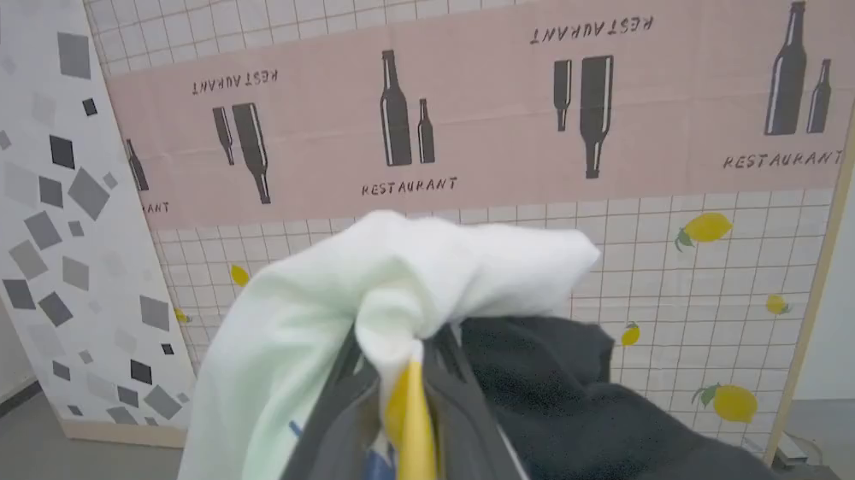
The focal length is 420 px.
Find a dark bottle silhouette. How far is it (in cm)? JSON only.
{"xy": [595, 82], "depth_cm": 64.8}
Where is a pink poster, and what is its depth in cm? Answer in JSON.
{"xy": [550, 101], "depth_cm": 67.0}
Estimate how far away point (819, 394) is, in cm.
93.2
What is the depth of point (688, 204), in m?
0.687
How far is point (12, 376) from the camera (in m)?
1.483
